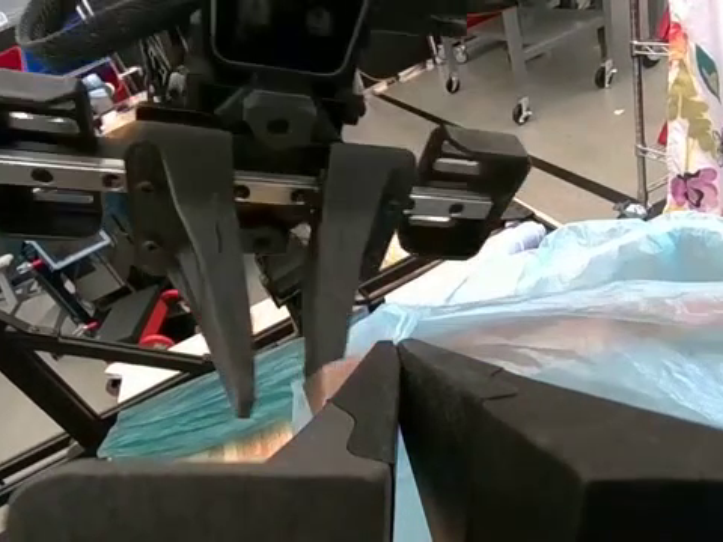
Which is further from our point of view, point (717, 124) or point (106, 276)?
point (106, 276)

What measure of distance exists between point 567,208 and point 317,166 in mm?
2324

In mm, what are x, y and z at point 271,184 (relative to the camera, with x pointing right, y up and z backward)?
(-31, 30, -166)

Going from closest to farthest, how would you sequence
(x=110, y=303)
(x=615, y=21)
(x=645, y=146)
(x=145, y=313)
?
(x=645, y=146)
(x=145, y=313)
(x=110, y=303)
(x=615, y=21)

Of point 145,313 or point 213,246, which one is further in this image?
point 145,313

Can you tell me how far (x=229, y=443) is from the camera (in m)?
0.634

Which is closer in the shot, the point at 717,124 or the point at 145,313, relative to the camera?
the point at 717,124

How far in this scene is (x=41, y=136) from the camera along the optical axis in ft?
0.481

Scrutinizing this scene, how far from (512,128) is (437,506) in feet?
10.932

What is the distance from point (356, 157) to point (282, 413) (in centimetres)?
51.3

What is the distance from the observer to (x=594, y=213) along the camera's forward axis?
7.070 feet

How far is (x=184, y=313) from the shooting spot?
2327 mm

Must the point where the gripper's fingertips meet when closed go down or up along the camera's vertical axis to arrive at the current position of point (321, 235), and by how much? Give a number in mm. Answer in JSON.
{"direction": "up", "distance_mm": 30}

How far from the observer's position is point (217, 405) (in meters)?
0.628

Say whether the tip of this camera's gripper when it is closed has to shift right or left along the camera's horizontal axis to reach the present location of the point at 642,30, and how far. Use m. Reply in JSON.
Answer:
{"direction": "right", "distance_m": 0.834}

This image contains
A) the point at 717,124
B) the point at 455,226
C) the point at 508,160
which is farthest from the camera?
the point at 717,124

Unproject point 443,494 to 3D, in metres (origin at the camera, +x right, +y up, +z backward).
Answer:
(0.011, -0.030, -0.066)

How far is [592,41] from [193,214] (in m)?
4.297

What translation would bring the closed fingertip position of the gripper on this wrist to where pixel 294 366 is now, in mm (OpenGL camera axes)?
(-90, -98, -485)

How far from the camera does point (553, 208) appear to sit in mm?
2312

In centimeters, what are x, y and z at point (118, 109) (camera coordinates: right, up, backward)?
(-148.0, 98.3, -291.4)

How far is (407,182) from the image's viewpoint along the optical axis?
0.160m

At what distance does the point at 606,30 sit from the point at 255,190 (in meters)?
3.654

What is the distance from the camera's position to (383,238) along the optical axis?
172 millimetres

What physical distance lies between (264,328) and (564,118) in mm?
2821

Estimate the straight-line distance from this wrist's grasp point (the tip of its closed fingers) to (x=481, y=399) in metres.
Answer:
0.047

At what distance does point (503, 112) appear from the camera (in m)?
3.346
